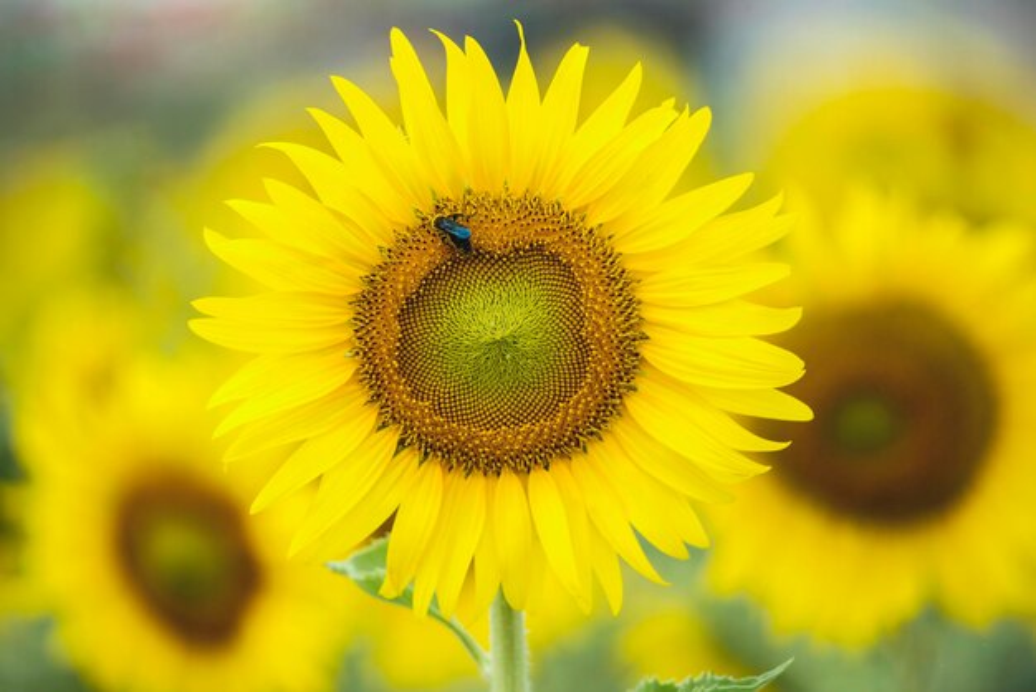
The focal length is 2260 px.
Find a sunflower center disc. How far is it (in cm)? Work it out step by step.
Location: (498, 333)
Endpoints: (363, 376), (631, 293)
Apparent size = √((631 − 363)² + (376 − 293)²) = 281 px
True size ≈ 8.1 cm
Depth = focal length × true size ÷ apparent size = 2260 × 8.1 ÷ 281 = 65.1 cm
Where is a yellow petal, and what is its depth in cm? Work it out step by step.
Location: (523, 120)
Endpoints: (520, 24), (523, 191)
Apparent size = √((523 − 520)² + (191 − 24)²) = 167 px
True size ≈ 4.6 cm
Depth = focal length × true size ÷ apparent size = 2260 × 4.6 ÷ 167 = 62.3 cm
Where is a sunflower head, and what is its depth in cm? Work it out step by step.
Location: (505, 335)
Endpoints: (197, 305), (798, 365)
Apparent size = √((798 − 197)² + (365 − 305)²) = 604 px
True size ≈ 17.0 cm
Depth = focal length × true size ÷ apparent size = 2260 × 17.0 ÷ 604 = 63.6 cm
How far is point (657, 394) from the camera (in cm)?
64.4
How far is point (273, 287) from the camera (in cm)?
63.3
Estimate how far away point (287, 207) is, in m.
0.630
